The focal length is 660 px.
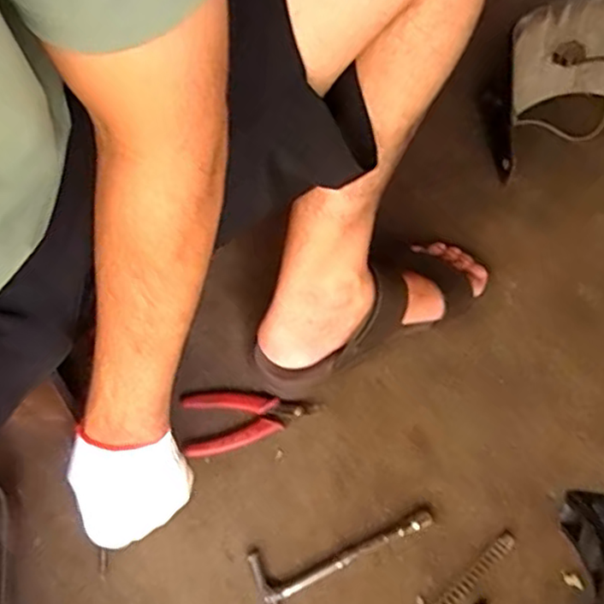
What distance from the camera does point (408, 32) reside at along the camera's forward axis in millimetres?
400

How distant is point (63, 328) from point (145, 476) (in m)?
0.146

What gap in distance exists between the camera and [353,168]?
0.427m

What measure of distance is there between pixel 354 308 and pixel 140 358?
0.749ft

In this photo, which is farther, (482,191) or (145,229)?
(482,191)

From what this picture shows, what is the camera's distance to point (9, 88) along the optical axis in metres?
0.253

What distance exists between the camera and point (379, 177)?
0.487m

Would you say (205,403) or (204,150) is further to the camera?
(205,403)

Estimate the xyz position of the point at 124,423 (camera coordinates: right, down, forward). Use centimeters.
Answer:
(-12.5, 8.6, 45.7)

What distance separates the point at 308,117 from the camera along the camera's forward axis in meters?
0.414

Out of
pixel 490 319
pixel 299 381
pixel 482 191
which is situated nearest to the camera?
pixel 299 381

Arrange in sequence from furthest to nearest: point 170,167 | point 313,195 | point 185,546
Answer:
point 185,546
point 313,195
point 170,167

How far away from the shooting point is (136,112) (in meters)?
0.305

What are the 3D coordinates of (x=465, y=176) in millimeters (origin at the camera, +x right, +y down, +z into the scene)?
(205, -157, 825)

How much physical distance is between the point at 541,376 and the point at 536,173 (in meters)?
0.287

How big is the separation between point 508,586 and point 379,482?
13.2 cm

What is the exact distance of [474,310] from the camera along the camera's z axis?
0.693 m

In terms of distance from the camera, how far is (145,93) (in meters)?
0.296

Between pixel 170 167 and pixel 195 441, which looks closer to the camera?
pixel 170 167

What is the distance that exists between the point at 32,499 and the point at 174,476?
0.167m

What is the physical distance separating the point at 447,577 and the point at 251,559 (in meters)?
0.163

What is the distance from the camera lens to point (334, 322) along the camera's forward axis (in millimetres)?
589

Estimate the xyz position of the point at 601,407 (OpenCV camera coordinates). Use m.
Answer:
(0.285, 0.101, 0.630)
